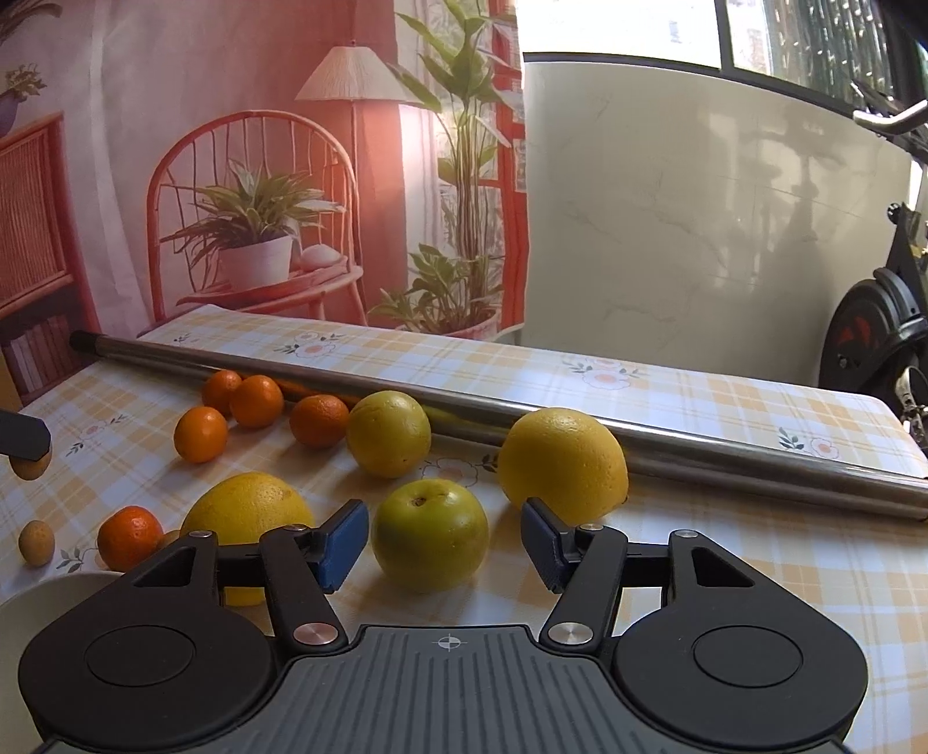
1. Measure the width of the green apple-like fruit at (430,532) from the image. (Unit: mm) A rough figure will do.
46 mm
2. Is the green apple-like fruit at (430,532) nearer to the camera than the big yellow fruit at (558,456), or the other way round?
The green apple-like fruit
